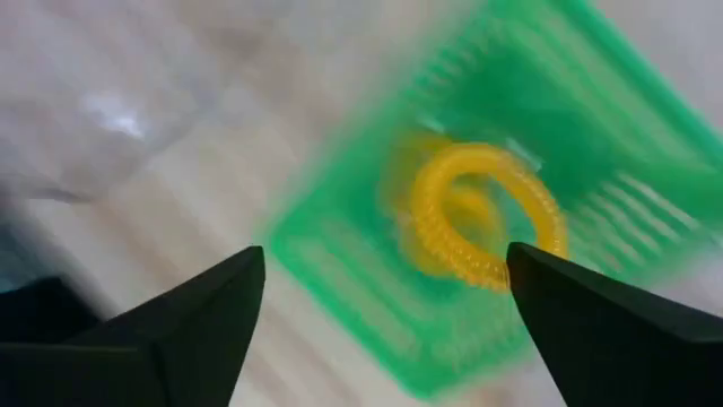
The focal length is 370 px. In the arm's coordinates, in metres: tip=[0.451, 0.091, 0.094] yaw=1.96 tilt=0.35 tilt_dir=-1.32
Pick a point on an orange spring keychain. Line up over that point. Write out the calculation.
Orange spring keychain: pixel (484, 217)
Going straight down, the gripper lands at: (443, 184)
Offset right in the picture ≈ 0.022 m
Offset up in the picture ≈ -0.012 m
Picture right, in the arm's axes = (cos(yaw), sin(yaw)) = (cos(1.96), sin(1.96)) = (-0.379, 0.925)
Picture up, in the arm's axes = (-sin(yaw), cos(yaw)) = (-0.925, -0.379)
Move = offset right * picture right + offset up * picture up = 0.022 * (-0.379, 0.925) + (-0.012) * (-0.925, -0.379) = (0.003, 0.025) m
Target = tip + move = (0.451, 0.091) + (0.003, 0.025) = (0.454, 0.116) m
Distance to move = sqrt(0.003^2 + 0.025^2) = 0.025 m
Lined up to begin with (within 0.02 m)? 0.025 >= 0.02, so no
